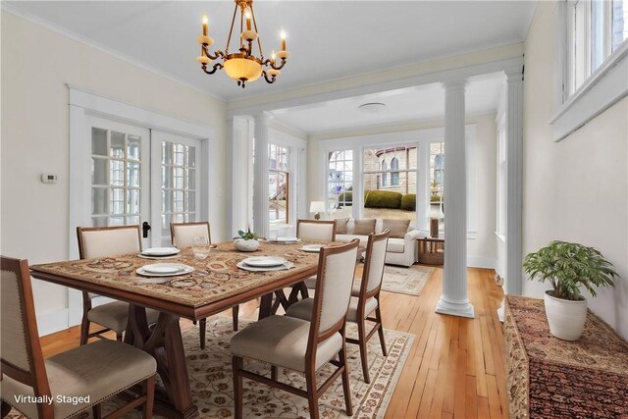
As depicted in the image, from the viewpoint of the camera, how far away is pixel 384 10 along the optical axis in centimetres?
260

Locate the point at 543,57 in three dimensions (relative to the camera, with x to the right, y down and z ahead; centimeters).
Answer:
(165, -109, 225)

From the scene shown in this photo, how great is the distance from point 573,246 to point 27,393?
2.09 m

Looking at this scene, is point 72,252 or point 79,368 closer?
point 79,368

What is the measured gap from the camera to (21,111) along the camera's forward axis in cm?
263

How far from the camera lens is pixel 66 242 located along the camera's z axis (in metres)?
2.94

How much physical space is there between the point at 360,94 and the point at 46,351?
3.88 m

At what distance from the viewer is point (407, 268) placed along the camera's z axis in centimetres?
541

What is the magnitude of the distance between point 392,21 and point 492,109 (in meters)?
3.40

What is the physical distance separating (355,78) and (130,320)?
3395 mm

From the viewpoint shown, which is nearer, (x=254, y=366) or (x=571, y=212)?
(x=571, y=212)

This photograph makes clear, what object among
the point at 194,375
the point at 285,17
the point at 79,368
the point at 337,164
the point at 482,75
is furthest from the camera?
the point at 337,164

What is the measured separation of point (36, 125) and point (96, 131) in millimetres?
588

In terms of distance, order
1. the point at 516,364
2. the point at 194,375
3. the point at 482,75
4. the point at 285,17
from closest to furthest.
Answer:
the point at 516,364
the point at 194,375
the point at 285,17
the point at 482,75

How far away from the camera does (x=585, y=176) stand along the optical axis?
145 centimetres

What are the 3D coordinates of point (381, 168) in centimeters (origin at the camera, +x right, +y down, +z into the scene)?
(145, -89, 673)

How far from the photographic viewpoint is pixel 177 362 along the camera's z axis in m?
1.57

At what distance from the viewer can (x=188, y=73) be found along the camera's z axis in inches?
151

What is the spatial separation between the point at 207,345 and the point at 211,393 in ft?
2.17

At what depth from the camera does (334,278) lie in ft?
4.87

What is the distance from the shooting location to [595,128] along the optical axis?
1.34 metres

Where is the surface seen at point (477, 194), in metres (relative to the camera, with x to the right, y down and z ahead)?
(2.89, -0.26, 5.54)

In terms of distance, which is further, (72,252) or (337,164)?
(337,164)
